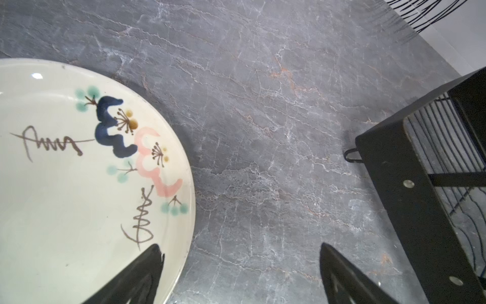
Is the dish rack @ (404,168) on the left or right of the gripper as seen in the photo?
Right.
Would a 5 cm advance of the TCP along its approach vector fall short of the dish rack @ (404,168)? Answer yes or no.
Yes.
